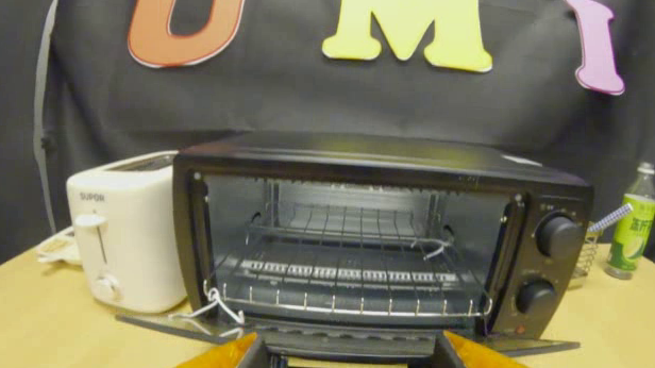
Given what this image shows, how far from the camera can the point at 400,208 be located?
451mm

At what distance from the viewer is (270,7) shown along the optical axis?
624mm

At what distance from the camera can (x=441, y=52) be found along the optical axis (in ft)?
2.039

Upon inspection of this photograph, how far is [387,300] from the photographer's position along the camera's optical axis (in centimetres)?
29.6

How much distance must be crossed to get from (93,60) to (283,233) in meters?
0.661

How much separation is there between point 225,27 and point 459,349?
2.366 ft

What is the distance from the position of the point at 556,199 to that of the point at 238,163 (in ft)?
0.766

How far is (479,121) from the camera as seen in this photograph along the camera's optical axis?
0.616 meters

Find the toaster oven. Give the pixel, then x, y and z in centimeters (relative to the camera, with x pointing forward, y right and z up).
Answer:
(382, 234), at (43.3, 6.9, -7.3)

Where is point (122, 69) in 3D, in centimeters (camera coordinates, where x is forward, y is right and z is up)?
(62.4, -44.6, 29.4)

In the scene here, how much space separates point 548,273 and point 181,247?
29.8cm

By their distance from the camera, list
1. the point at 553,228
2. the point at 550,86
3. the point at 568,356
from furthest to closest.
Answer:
the point at 550,86 → the point at 568,356 → the point at 553,228

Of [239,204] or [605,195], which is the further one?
[605,195]

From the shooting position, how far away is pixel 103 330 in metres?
0.268

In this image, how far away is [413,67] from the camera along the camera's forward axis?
62.4 cm

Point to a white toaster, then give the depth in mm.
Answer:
(126, 234), 279 mm

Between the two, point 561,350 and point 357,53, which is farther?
point 357,53

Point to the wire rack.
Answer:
[347, 277]

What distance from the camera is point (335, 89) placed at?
0.629 meters

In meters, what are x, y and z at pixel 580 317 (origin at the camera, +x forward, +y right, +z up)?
(0.305, 0.300, -0.176)
